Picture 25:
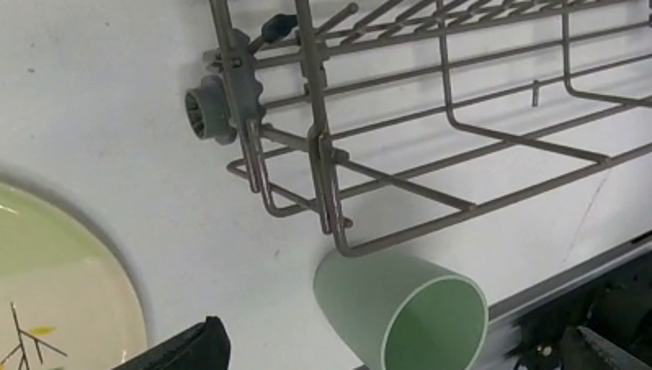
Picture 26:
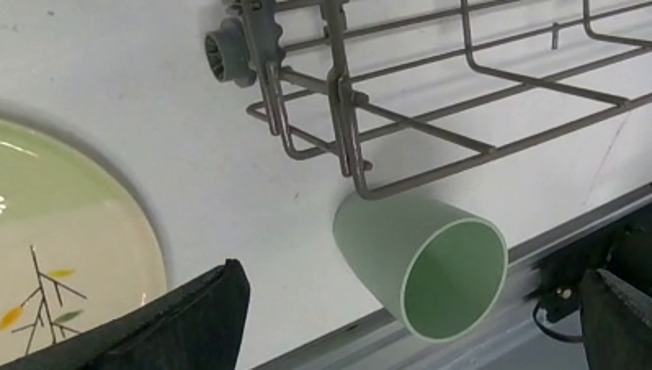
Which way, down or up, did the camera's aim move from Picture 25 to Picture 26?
Down.
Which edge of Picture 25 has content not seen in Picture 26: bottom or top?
Top.
